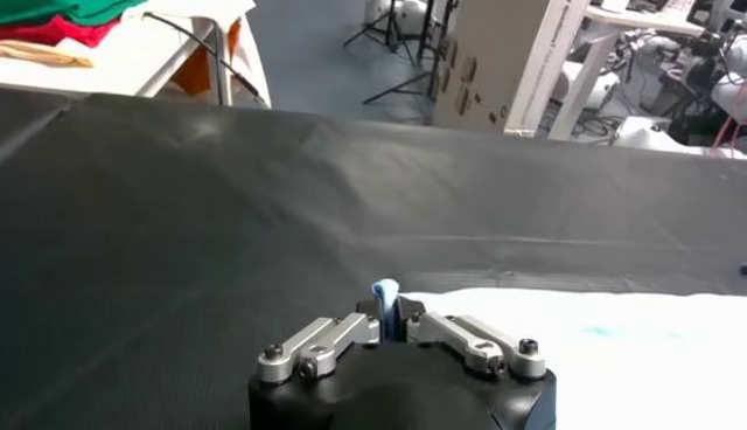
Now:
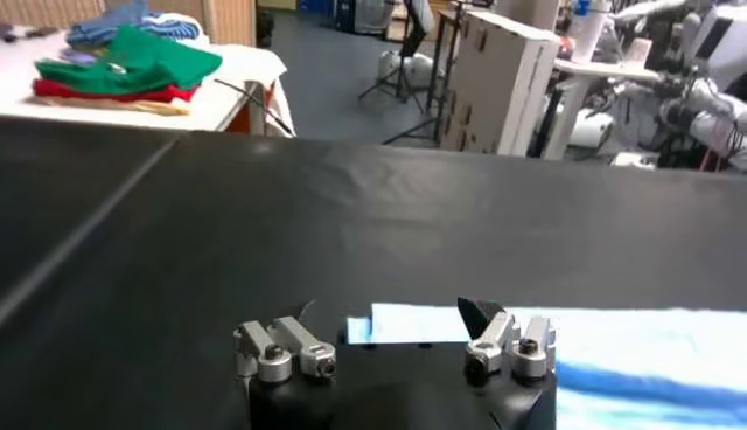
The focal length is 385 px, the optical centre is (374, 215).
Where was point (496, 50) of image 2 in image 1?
out of view
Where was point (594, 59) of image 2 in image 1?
[629, 6]
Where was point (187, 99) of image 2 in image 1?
[91, 42]
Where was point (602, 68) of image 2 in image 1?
[641, 18]
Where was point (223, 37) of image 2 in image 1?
out of view
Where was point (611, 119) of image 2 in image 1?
[616, 79]
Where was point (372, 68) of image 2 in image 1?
[359, 11]
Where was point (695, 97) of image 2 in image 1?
[733, 56]
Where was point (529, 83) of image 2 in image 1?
[553, 36]
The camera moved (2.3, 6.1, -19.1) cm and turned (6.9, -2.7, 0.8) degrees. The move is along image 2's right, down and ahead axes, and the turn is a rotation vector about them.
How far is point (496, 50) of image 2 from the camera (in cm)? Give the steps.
Match in image 1: out of view, so can't triangulate
Estimated depth: about 137.5 cm
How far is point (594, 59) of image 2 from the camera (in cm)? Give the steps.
Match in image 1: (629, 6)
Lens distortion: small
Corrected for the turn = (629, 6) rotated by (-6.9, 2.7, -0.8) degrees = (638, 54)
Parallax in x = 638 - 594 = 44 px
Pixels from centre = 638 - 374 = 264 px
Depth = (focal length * move right - pixels from centre * move ahead) / parallax = (385 * 2.3 - 264 * (-19.1)) / 44 = (885.5 - (-5042.4)) / 44 = 5927.9 / 44 = 134.7 cm
